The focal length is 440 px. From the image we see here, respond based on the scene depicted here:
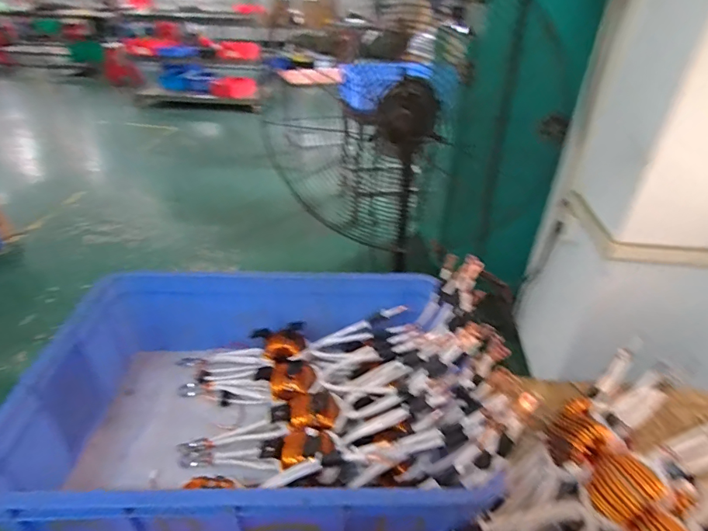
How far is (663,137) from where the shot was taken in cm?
111.1

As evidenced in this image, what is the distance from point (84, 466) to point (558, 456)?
2.282 ft

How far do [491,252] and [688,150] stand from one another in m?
1.085

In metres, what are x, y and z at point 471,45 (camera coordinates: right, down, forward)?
(0.492, -0.921, 1.841)

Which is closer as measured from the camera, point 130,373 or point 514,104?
point 130,373

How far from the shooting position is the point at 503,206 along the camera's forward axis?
79.29 inches

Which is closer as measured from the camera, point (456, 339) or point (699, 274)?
point (456, 339)

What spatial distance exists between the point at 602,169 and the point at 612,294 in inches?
14.75

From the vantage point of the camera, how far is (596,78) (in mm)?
1419

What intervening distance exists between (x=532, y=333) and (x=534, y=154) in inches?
30.20

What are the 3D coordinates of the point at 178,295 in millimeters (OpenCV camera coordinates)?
(-341, 58, 852)

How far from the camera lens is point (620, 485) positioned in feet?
1.751

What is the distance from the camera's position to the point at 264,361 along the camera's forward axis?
83.7 cm

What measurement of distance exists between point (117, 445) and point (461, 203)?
68.90 inches

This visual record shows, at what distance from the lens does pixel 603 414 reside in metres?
0.626

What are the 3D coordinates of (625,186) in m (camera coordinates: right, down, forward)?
(0.740, -0.215, 1.200)

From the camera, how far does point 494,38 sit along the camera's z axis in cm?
176.8

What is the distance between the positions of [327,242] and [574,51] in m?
1.393

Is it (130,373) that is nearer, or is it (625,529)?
(625,529)

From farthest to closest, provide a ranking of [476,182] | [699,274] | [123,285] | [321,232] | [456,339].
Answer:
[321,232] > [476,182] > [699,274] > [123,285] > [456,339]

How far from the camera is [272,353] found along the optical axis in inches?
32.34

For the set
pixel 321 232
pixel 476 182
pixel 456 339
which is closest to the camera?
pixel 456 339

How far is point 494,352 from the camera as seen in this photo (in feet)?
1.825
